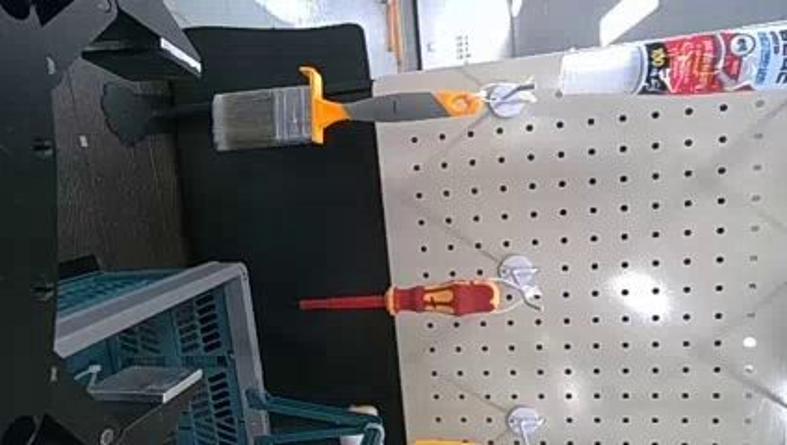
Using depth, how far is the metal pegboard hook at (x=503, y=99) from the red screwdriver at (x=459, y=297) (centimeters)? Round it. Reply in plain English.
The real-world distance between the metal pegboard hook at (x=503, y=99) and the red screwdriver at (x=459, y=297) is approximately 20 centimetres.
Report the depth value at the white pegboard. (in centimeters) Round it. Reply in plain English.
The depth at the white pegboard is 40 centimetres.
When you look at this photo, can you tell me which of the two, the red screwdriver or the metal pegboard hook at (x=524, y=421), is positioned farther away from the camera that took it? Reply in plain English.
Of the red screwdriver and the metal pegboard hook at (x=524, y=421), the one with the larger depth is the metal pegboard hook.
